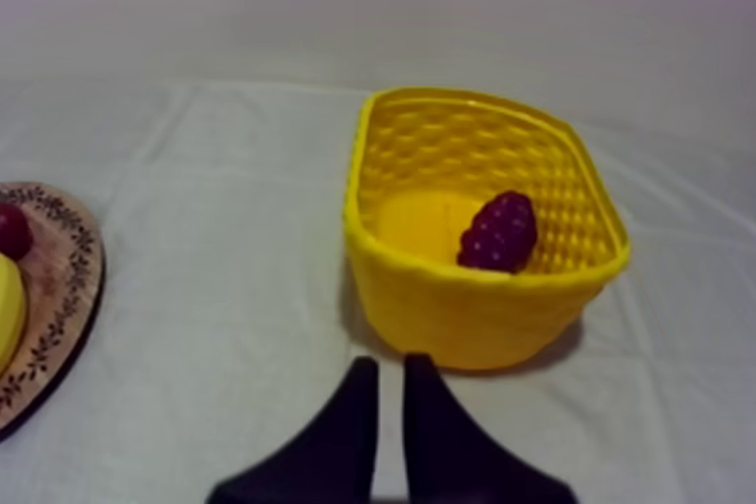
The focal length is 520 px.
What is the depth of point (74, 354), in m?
0.32
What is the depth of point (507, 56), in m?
0.60
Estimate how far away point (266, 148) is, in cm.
51.7
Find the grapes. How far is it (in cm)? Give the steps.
Location: (499, 231)
Endpoints: (471, 225), (536, 237)
Size in pixels = √((536 − 471)² + (237 − 225)²) = 66 px
Actual size ≈ 5.1 cm
Distance from the camera = focal length × actual size ÷ size in pixels = 520 × 5.1 ÷ 66 = 40.2 cm
